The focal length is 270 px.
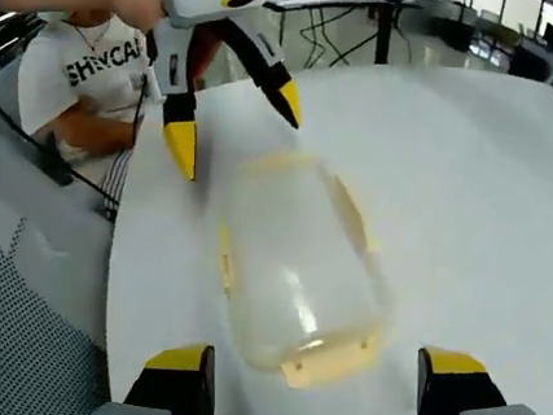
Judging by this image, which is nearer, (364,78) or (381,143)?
(381,143)

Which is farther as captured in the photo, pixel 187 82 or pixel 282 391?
pixel 187 82

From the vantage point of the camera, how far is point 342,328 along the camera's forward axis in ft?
0.54

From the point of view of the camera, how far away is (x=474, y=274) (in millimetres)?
175

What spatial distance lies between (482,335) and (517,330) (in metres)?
0.04

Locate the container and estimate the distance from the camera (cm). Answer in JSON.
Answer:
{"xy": [299, 271], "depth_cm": 19.7}

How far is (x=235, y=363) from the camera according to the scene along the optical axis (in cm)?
15.7

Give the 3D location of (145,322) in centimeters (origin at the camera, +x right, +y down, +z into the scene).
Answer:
(-10.3, 8.5, 18.1)

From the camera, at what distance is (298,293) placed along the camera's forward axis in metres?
0.18

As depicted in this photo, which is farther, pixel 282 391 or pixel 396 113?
pixel 396 113

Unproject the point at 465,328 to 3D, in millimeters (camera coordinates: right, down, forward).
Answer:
(134, 86, 148)

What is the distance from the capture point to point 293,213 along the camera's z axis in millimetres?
234

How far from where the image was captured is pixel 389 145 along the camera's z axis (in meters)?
0.29

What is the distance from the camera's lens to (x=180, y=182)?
0.917 feet

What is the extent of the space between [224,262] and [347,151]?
0.575ft

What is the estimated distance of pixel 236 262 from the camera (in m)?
0.21

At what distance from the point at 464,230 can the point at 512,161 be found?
0.588 ft

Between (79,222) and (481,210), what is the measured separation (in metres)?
0.40

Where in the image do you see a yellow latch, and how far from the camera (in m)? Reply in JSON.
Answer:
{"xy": [329, 365], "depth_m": 0.147}
